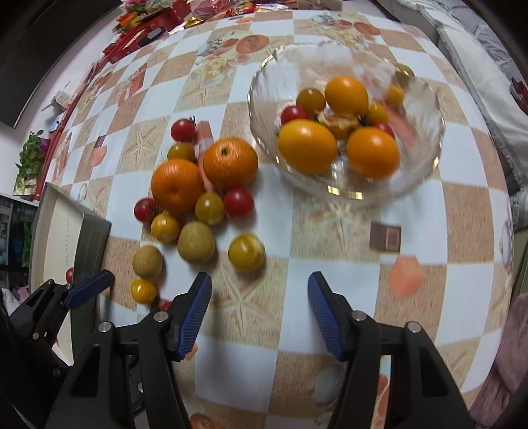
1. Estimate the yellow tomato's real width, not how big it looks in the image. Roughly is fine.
2 centimetres
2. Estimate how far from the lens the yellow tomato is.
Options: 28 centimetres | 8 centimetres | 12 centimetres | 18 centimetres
12 centimetres
